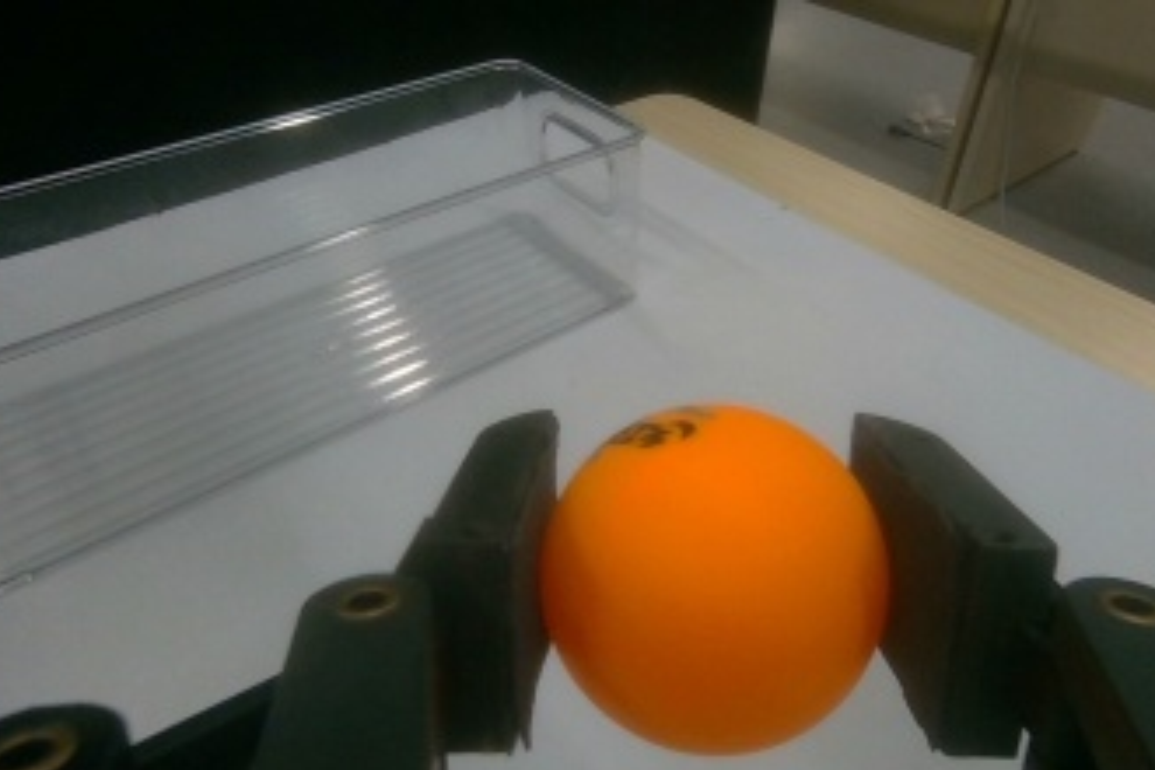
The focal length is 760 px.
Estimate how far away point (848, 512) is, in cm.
7.7
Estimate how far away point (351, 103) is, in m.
0.302
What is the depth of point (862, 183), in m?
0.451
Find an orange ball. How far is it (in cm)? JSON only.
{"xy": [712, 551], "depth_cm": 7.0}
